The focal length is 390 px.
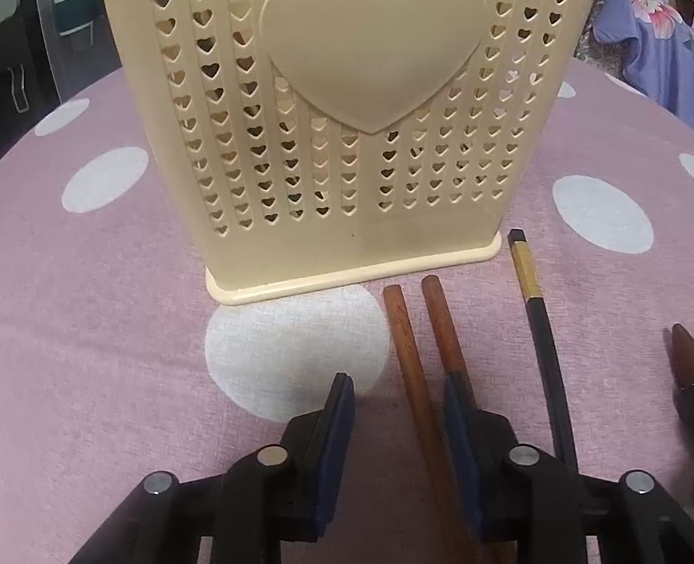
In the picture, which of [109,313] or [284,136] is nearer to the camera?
[284,136]

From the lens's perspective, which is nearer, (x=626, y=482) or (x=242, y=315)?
(x=626, y=482)

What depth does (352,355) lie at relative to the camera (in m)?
0.14

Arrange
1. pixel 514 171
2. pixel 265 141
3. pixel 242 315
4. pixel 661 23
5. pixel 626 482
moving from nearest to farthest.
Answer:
pixel 626 482 < pixel 265 141 < pixel 514 171 < pixel 242 315 < pixel 661 23

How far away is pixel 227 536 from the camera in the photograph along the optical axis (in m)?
0.06

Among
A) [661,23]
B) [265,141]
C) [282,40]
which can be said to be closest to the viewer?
[282,40]

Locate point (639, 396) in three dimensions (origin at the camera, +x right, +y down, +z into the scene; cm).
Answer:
(11.7, 4.8, 11.9)

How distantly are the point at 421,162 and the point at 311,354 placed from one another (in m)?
0.08

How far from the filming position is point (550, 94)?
0.335 ft

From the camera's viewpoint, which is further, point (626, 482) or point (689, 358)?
point (689, 358)

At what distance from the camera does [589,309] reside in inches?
5.79

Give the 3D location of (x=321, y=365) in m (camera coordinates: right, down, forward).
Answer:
(-0.009, 0.030, 0.137)

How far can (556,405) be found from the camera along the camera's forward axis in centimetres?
11.9

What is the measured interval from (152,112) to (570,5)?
118mm

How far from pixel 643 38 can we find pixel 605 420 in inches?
28.77

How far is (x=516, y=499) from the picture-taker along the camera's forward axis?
0.06 metres

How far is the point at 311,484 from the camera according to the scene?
73mm

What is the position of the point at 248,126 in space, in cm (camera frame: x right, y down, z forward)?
(-2.8, -4.2, 9.7)

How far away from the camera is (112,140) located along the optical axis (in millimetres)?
250

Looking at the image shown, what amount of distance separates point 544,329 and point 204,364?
132mm

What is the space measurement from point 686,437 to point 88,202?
33.9cm

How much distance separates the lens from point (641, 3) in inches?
16.84

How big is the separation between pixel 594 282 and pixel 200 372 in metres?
0.18
